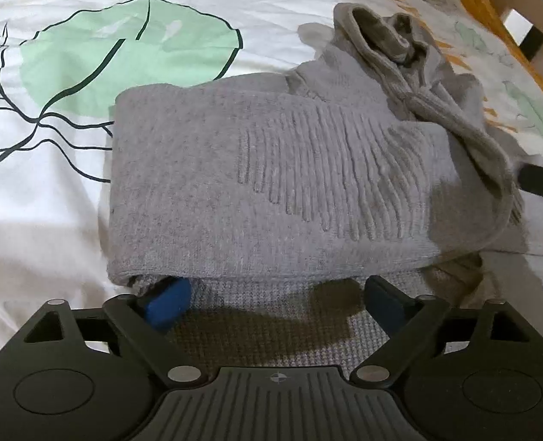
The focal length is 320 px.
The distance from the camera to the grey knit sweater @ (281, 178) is 0.162 m.
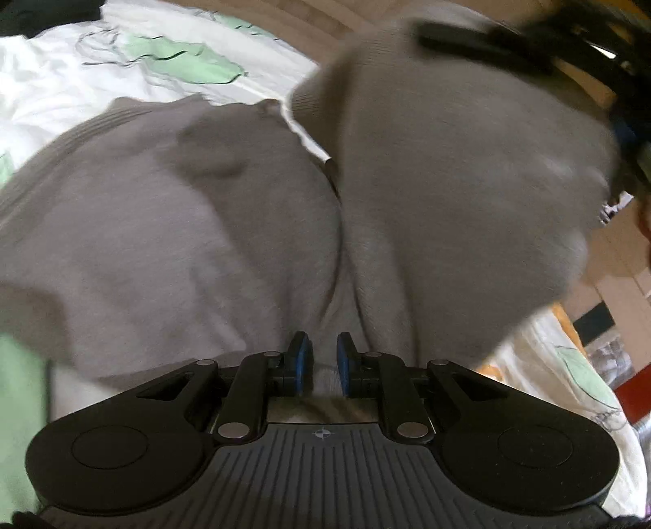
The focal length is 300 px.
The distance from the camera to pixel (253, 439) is 0.059 m.
